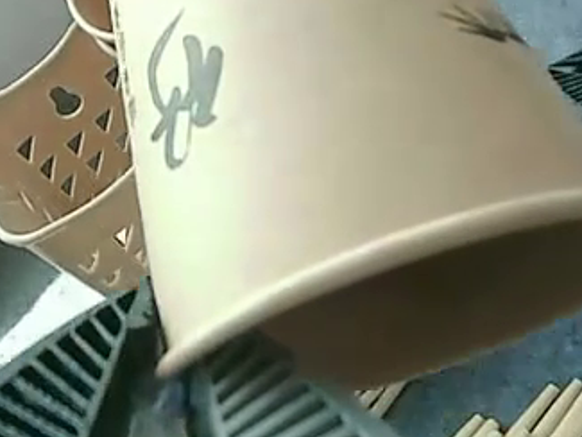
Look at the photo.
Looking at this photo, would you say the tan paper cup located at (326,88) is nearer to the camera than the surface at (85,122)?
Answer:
Yes.
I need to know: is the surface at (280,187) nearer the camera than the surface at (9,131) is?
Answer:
Yes.
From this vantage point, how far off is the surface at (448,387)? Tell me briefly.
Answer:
Maybe 0.355 m.
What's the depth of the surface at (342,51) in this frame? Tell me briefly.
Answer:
0.110 m, roughly.
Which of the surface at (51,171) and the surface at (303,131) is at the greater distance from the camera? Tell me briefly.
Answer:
The surface at (51,171).
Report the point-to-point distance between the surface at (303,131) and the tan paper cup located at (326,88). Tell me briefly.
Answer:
I get 0.007 m.
